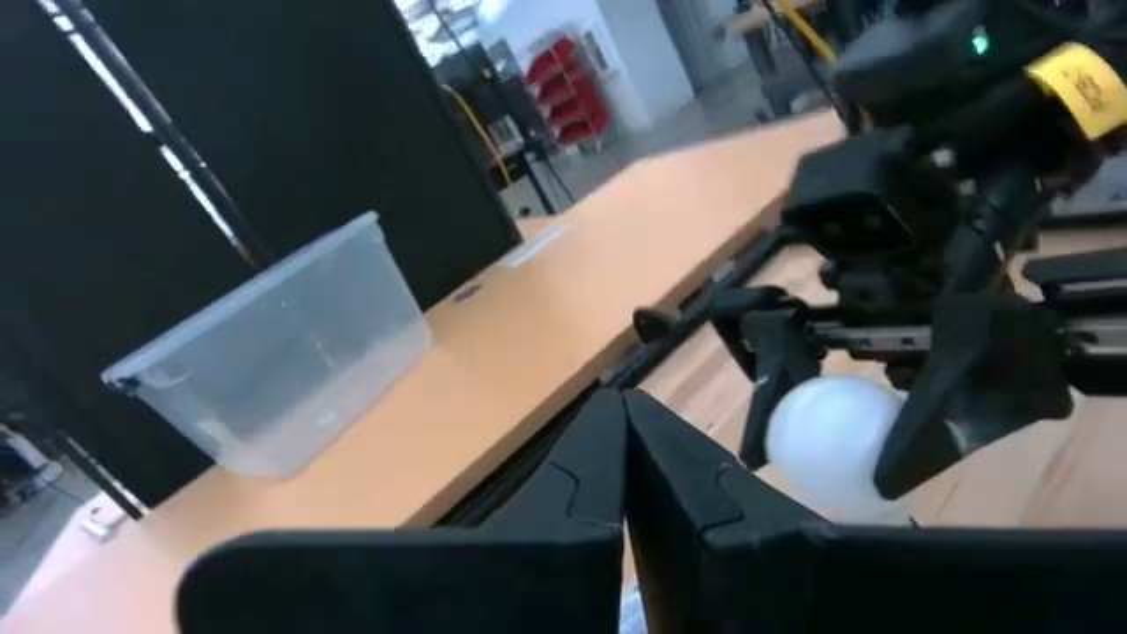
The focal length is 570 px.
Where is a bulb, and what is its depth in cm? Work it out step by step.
Position in the image: (828, 432)
Edges: (766, 449), (881, 449)
Apparent size = 881 − 766 = 115 px
True size ≈ 4.6 cm
Depth = focal length × true size / apparent size = 570 × 4.6 / 115 = 22.8 cm
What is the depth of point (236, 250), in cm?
122.6
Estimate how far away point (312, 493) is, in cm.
79.4
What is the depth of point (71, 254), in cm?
110.2
